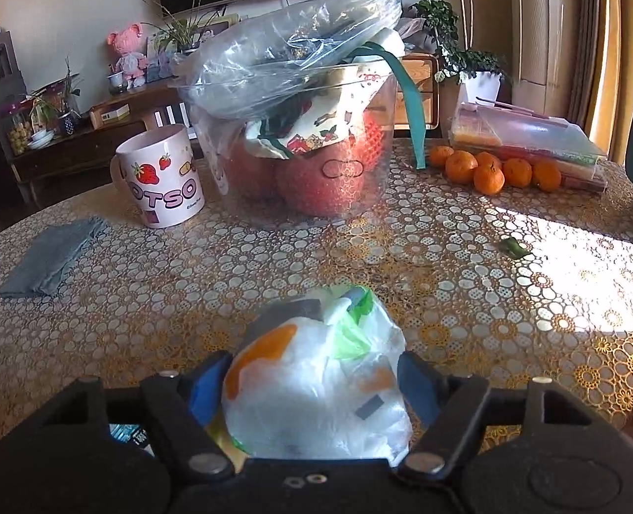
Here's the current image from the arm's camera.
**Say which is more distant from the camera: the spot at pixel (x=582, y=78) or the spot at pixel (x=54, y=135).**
spot at pixel (x=54, y=135)

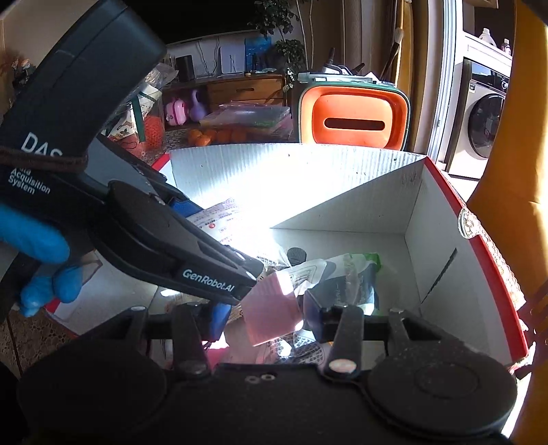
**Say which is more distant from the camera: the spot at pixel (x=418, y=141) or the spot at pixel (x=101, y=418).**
spot at pixel (x=418, y=141)

